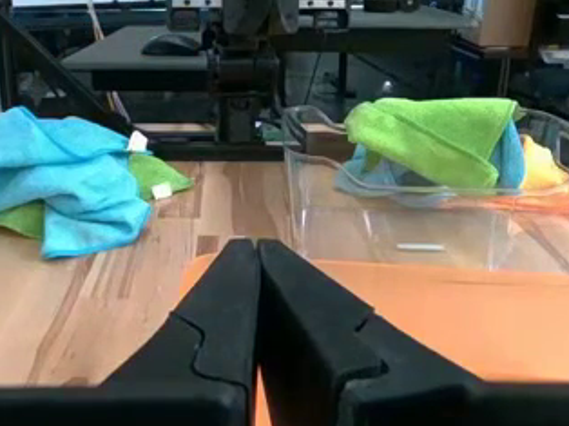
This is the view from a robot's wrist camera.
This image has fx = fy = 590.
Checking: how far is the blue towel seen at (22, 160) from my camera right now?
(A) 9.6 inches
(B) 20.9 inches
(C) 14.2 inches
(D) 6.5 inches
B
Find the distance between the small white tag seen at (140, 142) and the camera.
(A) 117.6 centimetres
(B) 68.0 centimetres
B
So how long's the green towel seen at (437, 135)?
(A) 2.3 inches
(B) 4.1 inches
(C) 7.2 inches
B
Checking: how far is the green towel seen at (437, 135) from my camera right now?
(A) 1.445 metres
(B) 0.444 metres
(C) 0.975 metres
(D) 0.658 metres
B
